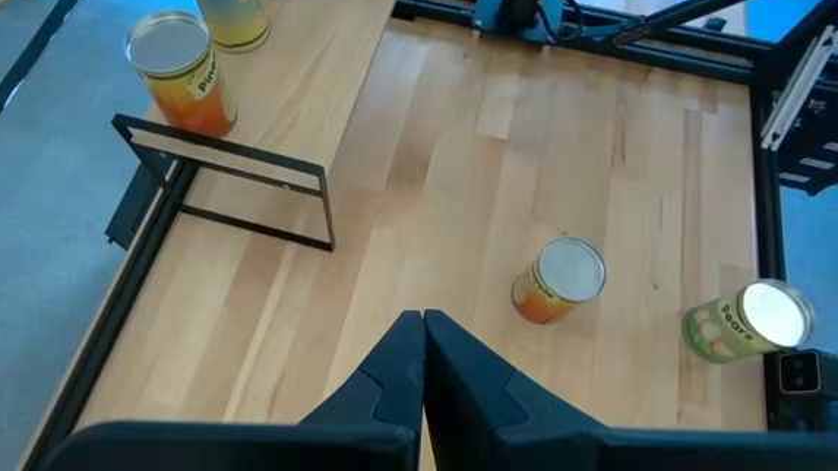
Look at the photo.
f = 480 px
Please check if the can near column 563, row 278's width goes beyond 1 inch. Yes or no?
Yes.
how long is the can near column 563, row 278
4.2 inches.
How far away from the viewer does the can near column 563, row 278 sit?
18.3 inches.
